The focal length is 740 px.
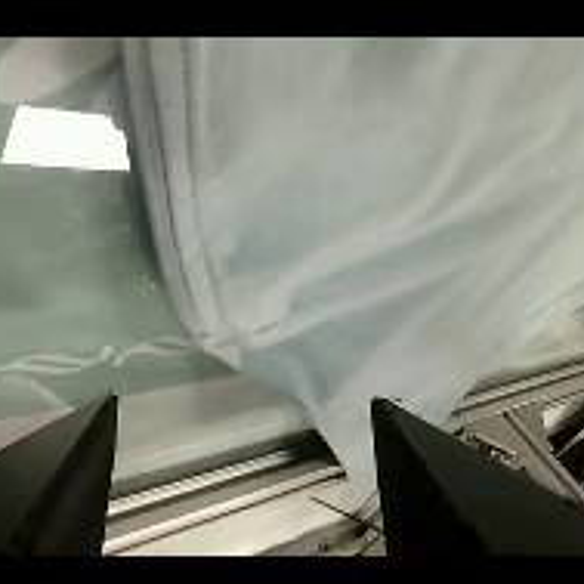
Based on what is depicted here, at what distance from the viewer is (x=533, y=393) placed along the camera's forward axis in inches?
19.53

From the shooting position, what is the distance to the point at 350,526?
50.9 centimetres

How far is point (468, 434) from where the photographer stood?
0.463 meters

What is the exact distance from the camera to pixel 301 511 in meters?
0.425

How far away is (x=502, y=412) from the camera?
18.83 inches

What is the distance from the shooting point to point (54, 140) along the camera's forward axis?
0.555 feet

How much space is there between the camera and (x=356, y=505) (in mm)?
477

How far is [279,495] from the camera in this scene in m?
0.392
